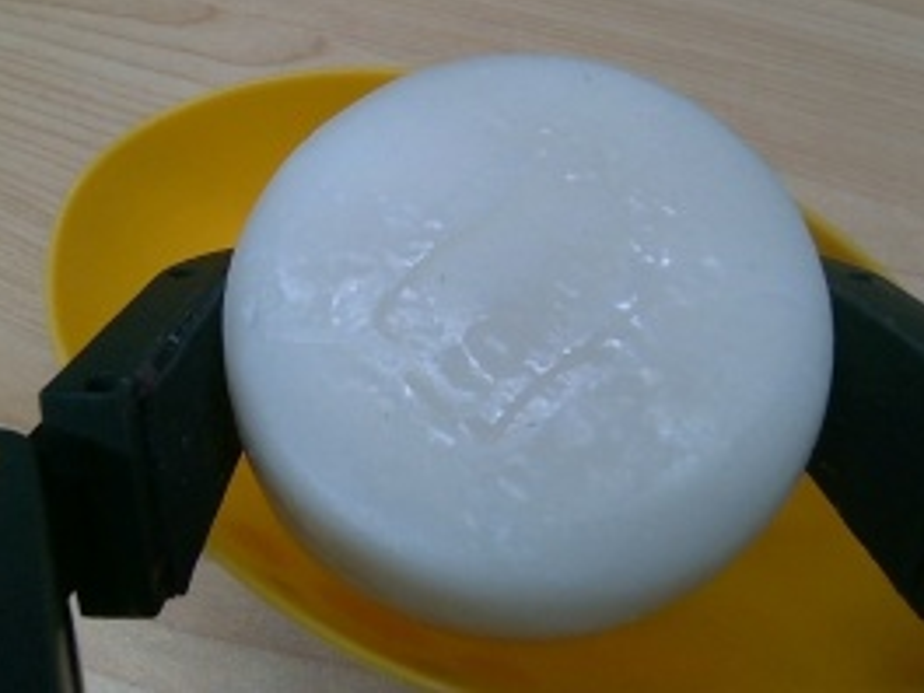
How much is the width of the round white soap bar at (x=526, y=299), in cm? About 6.2 centimetres.
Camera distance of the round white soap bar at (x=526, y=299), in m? About 0.075 metres.
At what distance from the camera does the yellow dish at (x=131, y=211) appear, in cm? About 11.8 centimetres.
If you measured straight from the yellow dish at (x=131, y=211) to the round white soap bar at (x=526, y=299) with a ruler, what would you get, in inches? About 2.8 inches.
